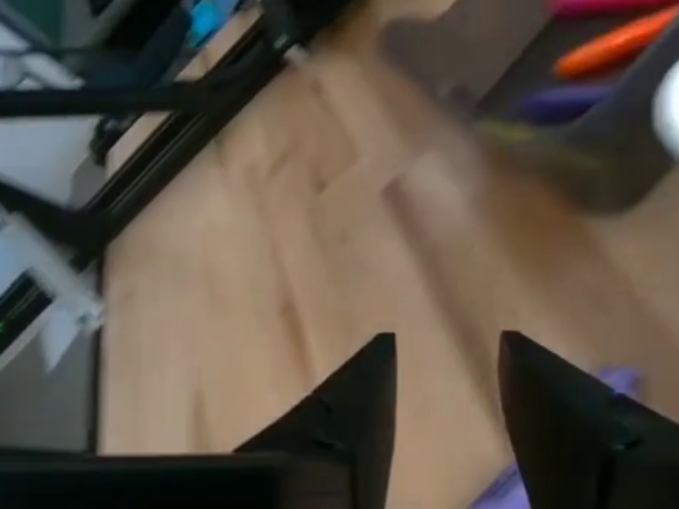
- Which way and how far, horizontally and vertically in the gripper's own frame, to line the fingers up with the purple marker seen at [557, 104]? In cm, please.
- right by 6.8 cm / up by 4.8 cm
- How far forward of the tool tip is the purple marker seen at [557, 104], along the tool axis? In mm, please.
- 172 mm
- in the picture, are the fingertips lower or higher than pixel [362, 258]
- lower
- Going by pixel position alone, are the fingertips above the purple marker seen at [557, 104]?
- no
